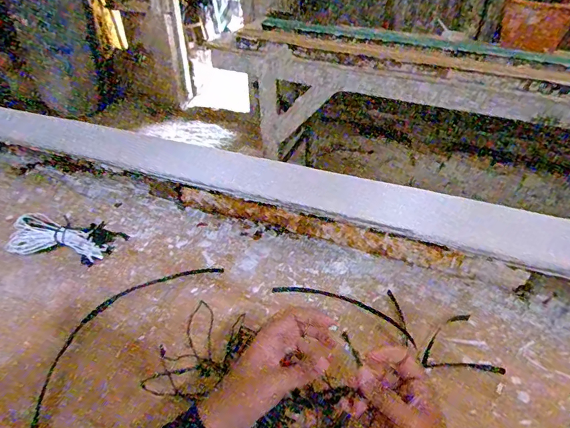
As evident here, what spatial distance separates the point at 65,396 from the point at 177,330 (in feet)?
0.445

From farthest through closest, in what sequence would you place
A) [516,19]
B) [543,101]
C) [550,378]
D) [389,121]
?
[516,19] → [389,121] → [543,101] → [550,378]

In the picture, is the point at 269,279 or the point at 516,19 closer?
the point at 269,279

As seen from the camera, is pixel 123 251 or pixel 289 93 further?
pixel 289 93

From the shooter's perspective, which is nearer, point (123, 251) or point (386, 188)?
point (123, 251)

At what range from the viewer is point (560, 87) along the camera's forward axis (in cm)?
120.6

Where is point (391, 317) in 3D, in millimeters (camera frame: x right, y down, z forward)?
(141, 137, 537)

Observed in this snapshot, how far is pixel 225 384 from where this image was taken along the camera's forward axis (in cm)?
44.6

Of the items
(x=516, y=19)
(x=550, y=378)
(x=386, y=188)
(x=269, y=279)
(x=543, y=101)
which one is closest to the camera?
(x=550, y=378)

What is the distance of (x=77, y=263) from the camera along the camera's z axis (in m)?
0.588

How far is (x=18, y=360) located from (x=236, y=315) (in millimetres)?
258

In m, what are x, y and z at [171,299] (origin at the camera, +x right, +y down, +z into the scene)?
(-0.154, 0.116, 0.551)

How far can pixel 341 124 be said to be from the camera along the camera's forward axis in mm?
1556

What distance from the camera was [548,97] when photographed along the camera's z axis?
1.218 meters

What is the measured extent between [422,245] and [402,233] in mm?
33

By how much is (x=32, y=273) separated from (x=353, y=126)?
4.039 ft

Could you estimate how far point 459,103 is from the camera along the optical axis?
133.1cm

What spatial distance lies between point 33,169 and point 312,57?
1011 millimetres

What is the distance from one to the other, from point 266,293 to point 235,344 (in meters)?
0.093

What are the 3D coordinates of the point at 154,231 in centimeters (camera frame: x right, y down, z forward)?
(-21.2, 2.9, 66.3)

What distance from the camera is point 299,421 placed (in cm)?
40.9

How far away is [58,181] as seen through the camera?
0.779 meters

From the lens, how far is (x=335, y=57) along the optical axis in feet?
4.715
